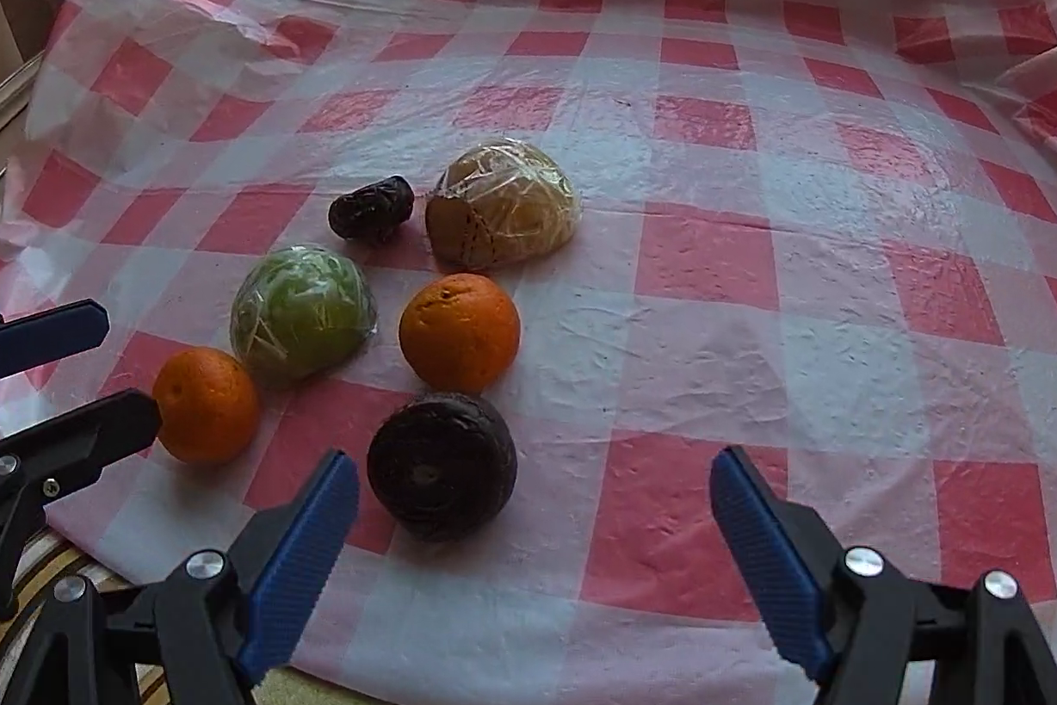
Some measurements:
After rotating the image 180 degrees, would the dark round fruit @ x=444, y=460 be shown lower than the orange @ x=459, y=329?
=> no
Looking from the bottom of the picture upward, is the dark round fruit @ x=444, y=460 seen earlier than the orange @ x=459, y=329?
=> yes
